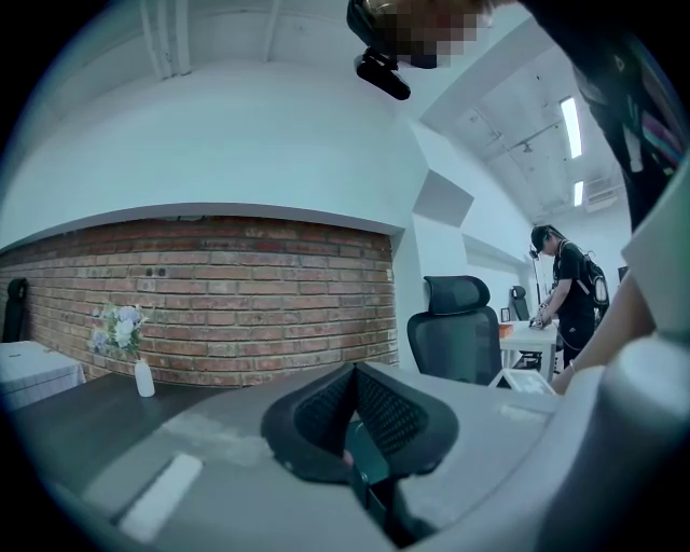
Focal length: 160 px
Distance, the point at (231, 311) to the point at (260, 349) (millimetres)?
185 millimeters.
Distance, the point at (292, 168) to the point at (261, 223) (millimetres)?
263 millimeters.
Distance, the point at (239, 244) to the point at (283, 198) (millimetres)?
254 millimeters.
